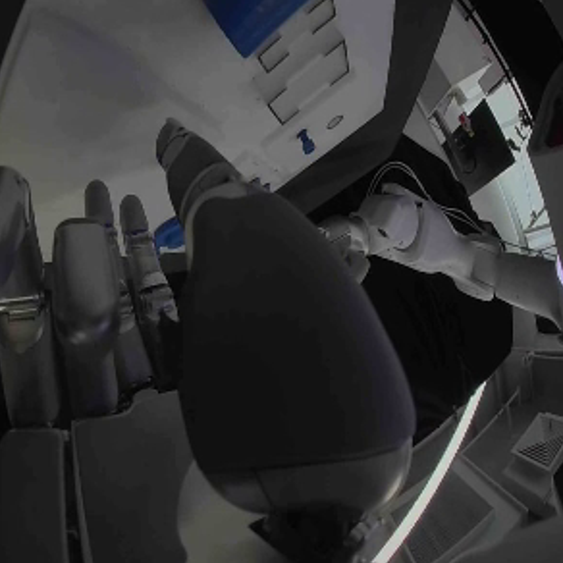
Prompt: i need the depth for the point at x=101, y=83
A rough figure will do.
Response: 8cm

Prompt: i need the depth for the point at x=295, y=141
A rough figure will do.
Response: 28cm

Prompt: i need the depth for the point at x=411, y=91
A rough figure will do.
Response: 35cm

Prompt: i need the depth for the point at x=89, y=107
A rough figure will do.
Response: 9cm

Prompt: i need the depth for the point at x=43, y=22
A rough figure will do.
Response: 4cm

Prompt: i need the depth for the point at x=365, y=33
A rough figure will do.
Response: 17cm

